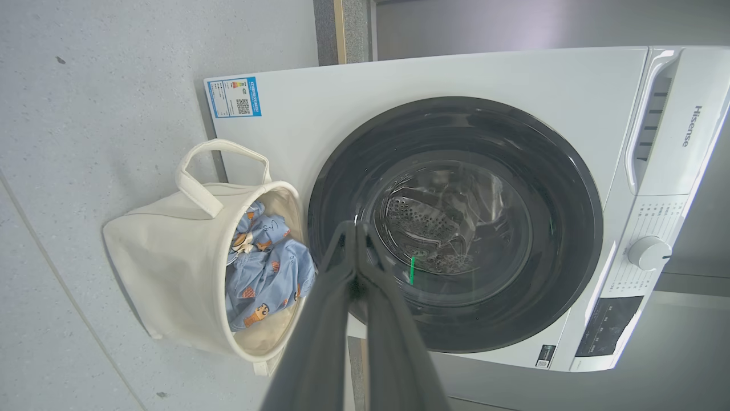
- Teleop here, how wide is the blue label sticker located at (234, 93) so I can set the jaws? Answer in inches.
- approximately 2.5 inches
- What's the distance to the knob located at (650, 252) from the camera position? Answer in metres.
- approximately 0.431 metres
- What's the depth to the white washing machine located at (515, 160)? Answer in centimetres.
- approximately 42.5 centimetres
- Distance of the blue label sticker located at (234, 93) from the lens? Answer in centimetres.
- approximately 48.9 centimetres
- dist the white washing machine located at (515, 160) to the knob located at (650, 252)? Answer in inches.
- approximately 10.6 inches
